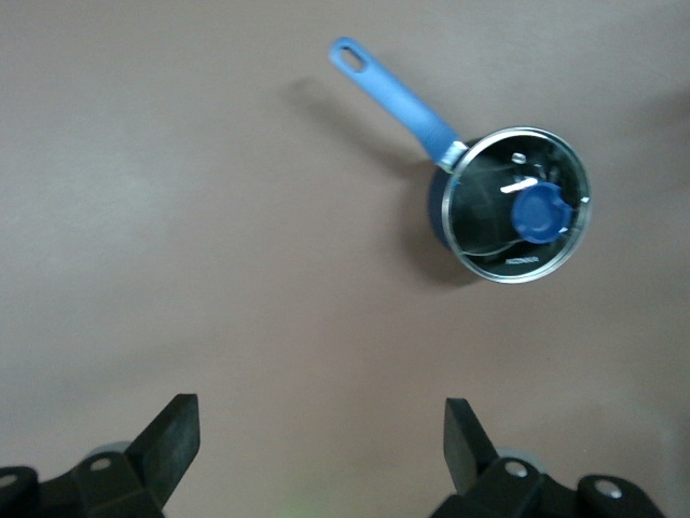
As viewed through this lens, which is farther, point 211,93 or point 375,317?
point 375,317

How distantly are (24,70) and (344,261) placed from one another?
417 millimetres

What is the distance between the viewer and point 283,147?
502 mm

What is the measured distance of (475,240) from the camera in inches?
19.25

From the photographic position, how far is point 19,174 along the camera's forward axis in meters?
0.477

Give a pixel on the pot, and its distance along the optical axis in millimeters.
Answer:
[518,216], 424 millimeters

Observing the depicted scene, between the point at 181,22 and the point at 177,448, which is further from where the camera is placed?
the point at 181,22

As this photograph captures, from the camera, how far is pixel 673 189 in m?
0.569

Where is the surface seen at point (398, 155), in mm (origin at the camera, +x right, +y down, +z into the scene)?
(62, -134, 519)

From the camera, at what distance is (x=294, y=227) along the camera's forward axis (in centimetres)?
52.5

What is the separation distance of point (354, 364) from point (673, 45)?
579mm

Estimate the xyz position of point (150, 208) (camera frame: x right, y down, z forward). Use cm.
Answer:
(-23.8, -6.6, 50.0)

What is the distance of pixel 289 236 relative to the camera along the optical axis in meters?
0.527

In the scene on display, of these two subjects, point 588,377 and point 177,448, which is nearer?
point 177,448

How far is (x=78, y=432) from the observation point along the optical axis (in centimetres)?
55.4

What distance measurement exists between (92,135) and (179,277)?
190 mm

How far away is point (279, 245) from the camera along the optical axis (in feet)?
1.733

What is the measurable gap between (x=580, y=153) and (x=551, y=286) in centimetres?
18.1
